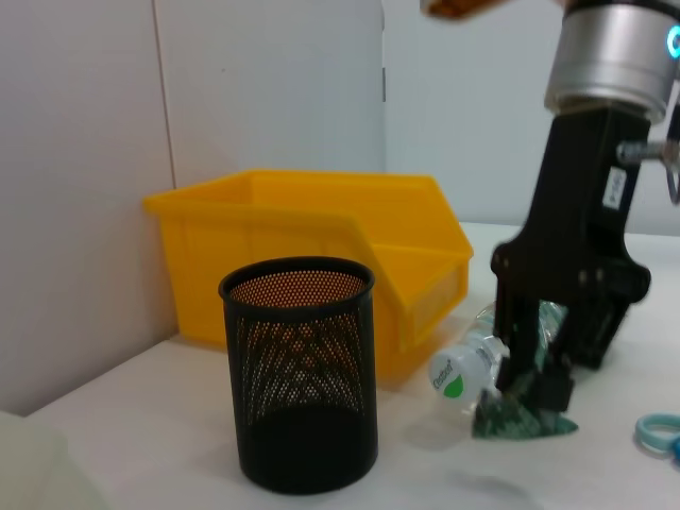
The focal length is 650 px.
[request] From where this photo was taken, how far away is pixel (x=128, y=77) (cm)? No need to be exact. Digits only.
[reply] 49
[request] From the camera, how far is pixel (x=560, y=267) (cm)? No need to be exact. Digits only.
[reply] 29
[request] Tell me how far it is between pixel (x=380, y=414) and pixel (x=249, y=414). [cm] No need to be exact. Digits only.
[reply] 10
[request] Is pixel (x=380, y=414) nearer to the camera than pixel (x=510, y=189), or the other way round?
[reply] pixel (x=380, y=414)
[request] Between pixel (x=615, y=112) and pixel (x=405, y=367), what's closest to the camera?
[reply] pixel (x=615, y=112)
[request] Roughly how far is pixel (x=128, y=77) from pixel (x=560, y=267) in the actual scene (cm)? No need to be exact. Digits only.
[reply] 35
